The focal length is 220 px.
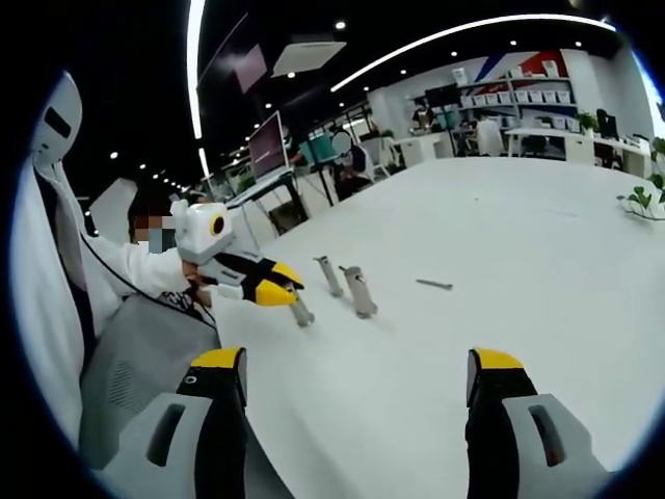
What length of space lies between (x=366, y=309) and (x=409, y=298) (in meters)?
0.058

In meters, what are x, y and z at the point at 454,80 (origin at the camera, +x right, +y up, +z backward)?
(2.636, 4.255, -3.654)

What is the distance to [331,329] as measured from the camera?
0.869 ft

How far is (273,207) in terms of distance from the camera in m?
2.168

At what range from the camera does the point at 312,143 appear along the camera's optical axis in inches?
73.48

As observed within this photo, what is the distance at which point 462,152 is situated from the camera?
3648 mm

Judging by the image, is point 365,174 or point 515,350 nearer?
point 515,350

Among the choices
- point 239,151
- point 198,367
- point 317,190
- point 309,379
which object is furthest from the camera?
point 239,151

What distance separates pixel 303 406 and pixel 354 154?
2.643 meters

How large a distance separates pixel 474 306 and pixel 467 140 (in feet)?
15.134

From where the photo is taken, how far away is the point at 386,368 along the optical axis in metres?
0.192

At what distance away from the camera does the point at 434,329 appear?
8.34 inches

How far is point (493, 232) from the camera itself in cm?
31.9

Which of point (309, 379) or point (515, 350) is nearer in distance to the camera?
point (515, 350)

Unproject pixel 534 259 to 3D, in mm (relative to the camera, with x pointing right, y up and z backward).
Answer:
(265, -8, -227)

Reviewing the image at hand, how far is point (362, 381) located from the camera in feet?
0.614

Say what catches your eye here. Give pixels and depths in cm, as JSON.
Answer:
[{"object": "pins", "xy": [360, 290], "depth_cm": 24.5}, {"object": "loose cotter pin", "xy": [434, 282], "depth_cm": 27.5}]

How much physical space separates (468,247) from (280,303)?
286 millimetres
